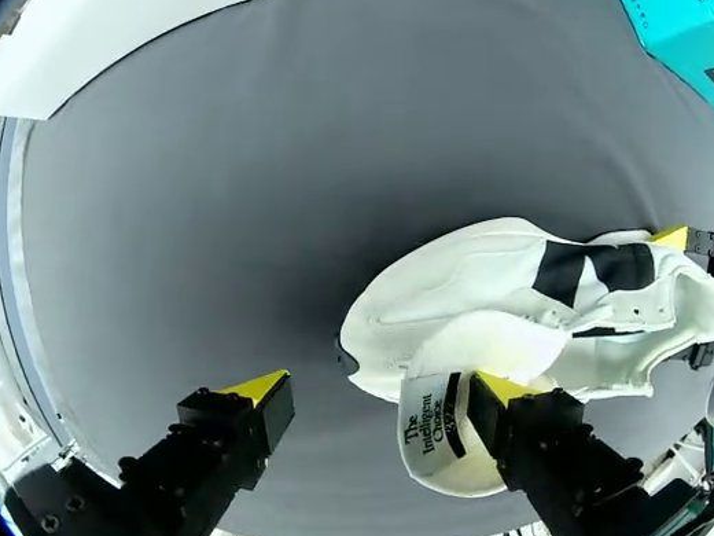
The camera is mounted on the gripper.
So how far away from us is the raised tongue seen at (442, 430) in this picture?
[A] 10.0 centimetres
[B] 6.7 centimetres
[A]
Pixel (363, 516) or pixel (393, 352), farther from camera?
[A] pixel (393, 352)
[B] pixel (363, 516)
[B]
Estimate depth: pixel (455, 183).
[A] 17.7 centimetres
[B] 11.8 centimetres
[C] 7.8 centimetres
[A]
